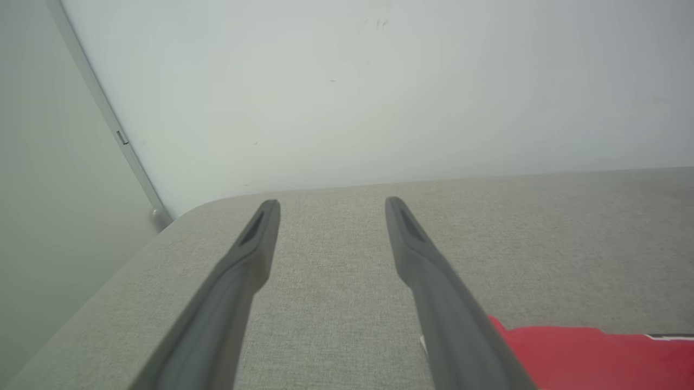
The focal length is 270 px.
Are the camera and the spot at pixel column 495, row 120 separated by more than 15 inches?
=> Yes.
Let me know the depth of the thin grey metal strip at column 108, row 119. Measure in inches.
=> 24.9 inches.
In terms of distance from the camera, does the spot at pixel column 90, row 267 exceed the spot at pixel column 589, row 23?
=> Yes.
the depth at the spot at pixel column 579, row 247, in inches?
=> 10.4 inches.
